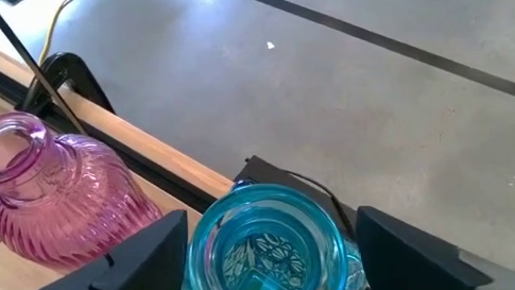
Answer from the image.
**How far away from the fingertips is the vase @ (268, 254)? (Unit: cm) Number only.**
1.3

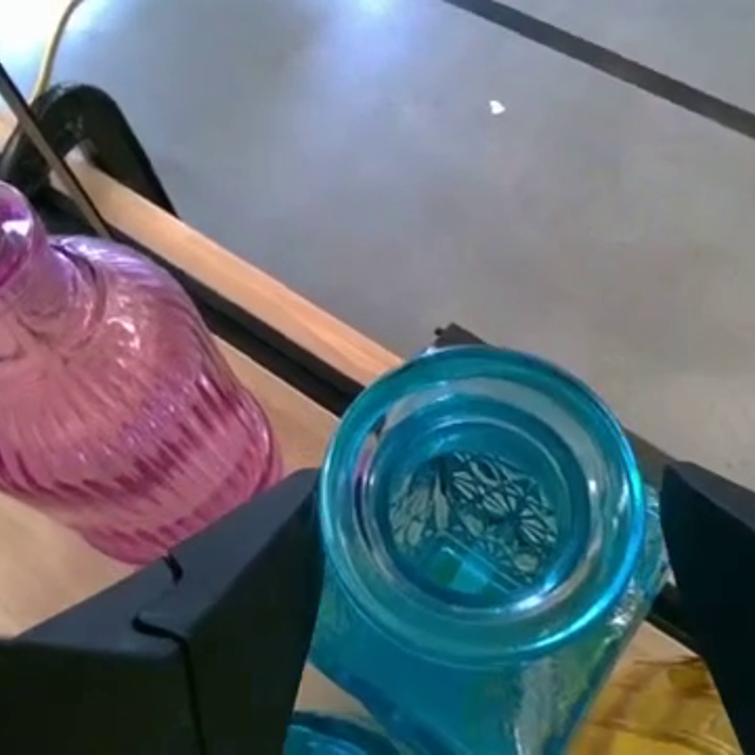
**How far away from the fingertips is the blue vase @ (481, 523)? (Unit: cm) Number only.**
0.6

